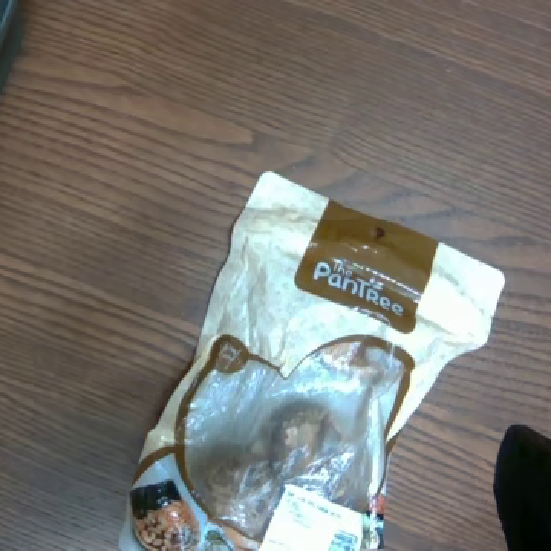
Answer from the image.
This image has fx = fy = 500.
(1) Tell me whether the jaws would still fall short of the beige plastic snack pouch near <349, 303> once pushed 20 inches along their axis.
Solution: No.
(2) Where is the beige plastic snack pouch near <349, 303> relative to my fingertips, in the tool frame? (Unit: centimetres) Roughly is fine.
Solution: 6 centimetres right, 6 centimetres down, 16 centimetres forward.
